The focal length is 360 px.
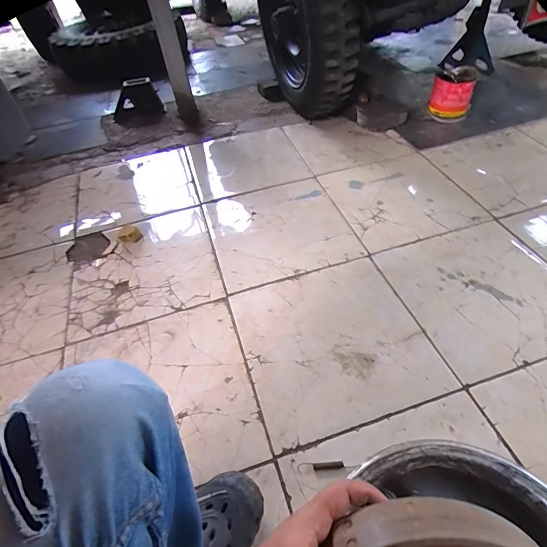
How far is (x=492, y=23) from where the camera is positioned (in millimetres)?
1937

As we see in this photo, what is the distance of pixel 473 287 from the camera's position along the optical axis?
887mm

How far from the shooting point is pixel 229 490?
0.582 meters

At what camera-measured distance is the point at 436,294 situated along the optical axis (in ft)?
2.870

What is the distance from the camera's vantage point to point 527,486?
34.7 centimetres

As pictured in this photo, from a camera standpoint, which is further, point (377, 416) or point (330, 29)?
point (330, 29)

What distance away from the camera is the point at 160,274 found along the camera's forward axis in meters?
0.988

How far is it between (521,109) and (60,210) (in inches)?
67.30

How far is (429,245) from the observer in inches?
38.67

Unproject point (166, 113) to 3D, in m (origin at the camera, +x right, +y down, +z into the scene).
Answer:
(-0.467, -0.698, 1.579)

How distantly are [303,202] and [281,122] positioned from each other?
1.853 feet

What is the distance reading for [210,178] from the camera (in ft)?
4.179

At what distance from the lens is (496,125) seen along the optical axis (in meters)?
1.351

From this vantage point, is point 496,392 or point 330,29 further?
point 330,29

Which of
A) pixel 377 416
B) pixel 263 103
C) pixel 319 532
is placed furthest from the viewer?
pixel 263 103

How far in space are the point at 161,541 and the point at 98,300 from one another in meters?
0.698

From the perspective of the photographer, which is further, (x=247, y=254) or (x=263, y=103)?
(x=263, y=103)

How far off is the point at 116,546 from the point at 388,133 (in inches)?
57.01

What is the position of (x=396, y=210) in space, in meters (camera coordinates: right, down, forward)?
(0.375, -0.192, 1.101)

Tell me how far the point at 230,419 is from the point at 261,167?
3.089 feet

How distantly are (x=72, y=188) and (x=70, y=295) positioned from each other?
442 mm

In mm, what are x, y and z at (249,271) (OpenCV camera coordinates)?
(-64, -4, 969)

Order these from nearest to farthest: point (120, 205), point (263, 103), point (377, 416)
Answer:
1. point (377, 416)
2. point (120, 205)
3. point (263, 103)
